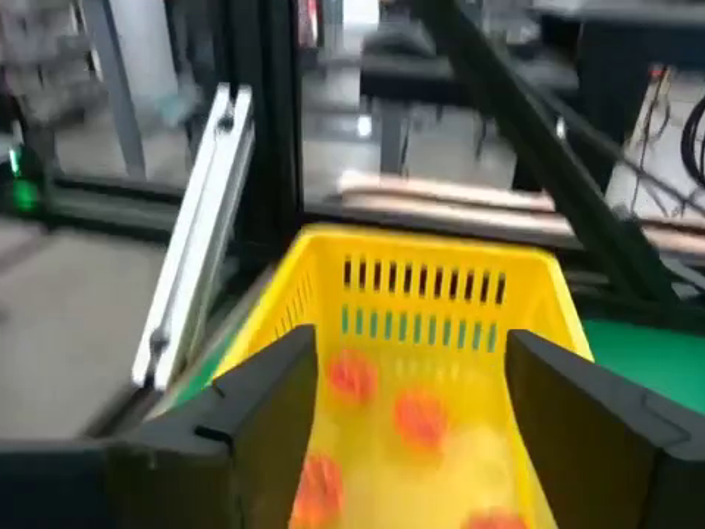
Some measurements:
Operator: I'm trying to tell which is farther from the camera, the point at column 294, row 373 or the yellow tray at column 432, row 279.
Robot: the yellow tray at column 432, row 279
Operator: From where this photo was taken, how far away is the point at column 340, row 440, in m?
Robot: 0.189m
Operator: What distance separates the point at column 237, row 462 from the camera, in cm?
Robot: 6.2cm
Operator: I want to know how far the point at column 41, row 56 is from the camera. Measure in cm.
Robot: 272.6cm
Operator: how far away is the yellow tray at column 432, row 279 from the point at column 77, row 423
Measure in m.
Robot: 0.162m
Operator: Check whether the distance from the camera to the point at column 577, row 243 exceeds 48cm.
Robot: no
